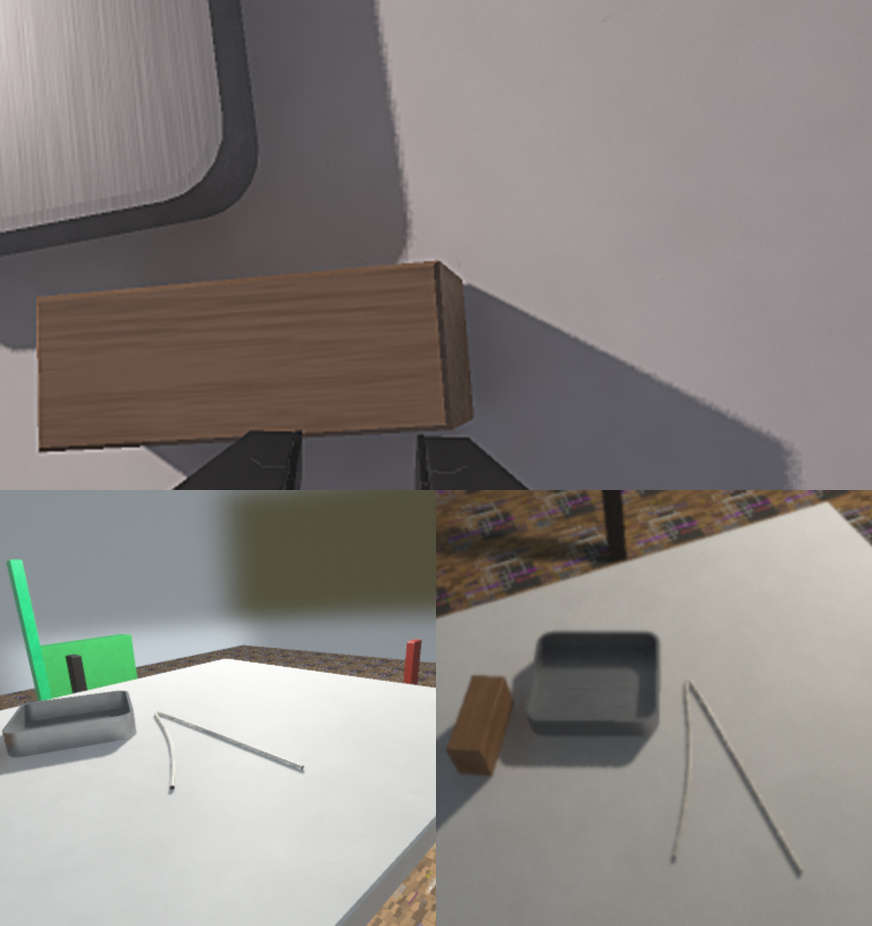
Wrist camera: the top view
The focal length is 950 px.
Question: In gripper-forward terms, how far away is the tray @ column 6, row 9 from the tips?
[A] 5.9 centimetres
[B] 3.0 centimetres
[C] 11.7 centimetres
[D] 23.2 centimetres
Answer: D

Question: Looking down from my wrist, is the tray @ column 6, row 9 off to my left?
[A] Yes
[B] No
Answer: A

